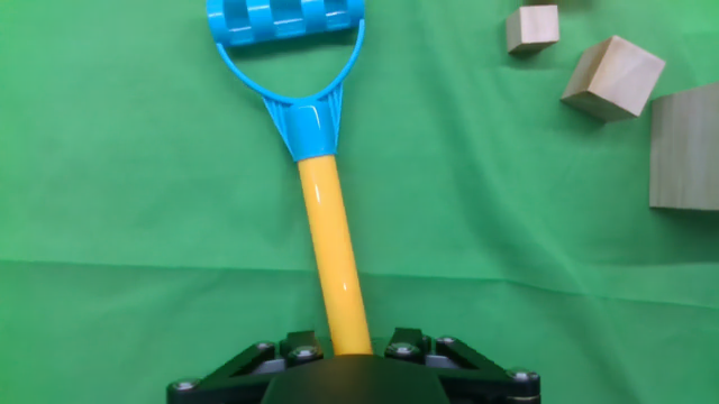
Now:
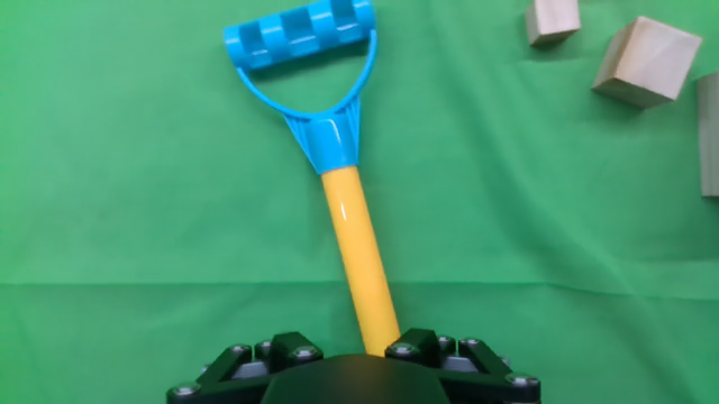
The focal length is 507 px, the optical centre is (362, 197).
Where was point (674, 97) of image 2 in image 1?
[638, 113]
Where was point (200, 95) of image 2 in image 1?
[171, 68]
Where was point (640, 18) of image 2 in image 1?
[615, 37]
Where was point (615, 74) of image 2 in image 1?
[588, 88]
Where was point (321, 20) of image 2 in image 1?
[311, 4]
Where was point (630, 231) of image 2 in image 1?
[585, 236]
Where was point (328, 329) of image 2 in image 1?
[292, 320]
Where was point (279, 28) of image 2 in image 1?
[266, 6]
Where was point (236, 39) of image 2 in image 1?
[219, 13]
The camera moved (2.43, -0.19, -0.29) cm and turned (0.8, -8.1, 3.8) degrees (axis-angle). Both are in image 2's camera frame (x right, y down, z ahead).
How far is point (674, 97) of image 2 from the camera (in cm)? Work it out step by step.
In image 1: (638, 113)
Lens distortion: small
Without the rotation = (638, 113) rotated by (-0.8, 8.1, -3.8) degrees = (732, 90)
Disparity in x = 732 - 674 = 58 px
Pixels from centre = 732 - 362 = 370 px
Depth = (focal length * move right - pixels from centre * move ahead) / disparity = (507 * 2.43 - 370 * (-0.29)) / 58 = (1232.01 - (-107.3)) / 58 = 1339.31 / 58 = 23.1 cm
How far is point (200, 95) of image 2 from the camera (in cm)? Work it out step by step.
In image 1: (171, 68)
Lens distortion: small
Without the rotation = (171, 68) rotated by (-0.8, 8.1, -3.8) degrees = (242, 91)
Disparity in x = 242 - 200 = 42 px
Pixels from centre = 242 - 362 = -120 px
Depth = (focal length * move right - pixels from centre * move ahead) / disparity = (507 * 2.43 - (-120) * (-0.29)) / 42 = (1232.01 - 34.8) / 42 = 1197.21 / 42 = 28.5 cm
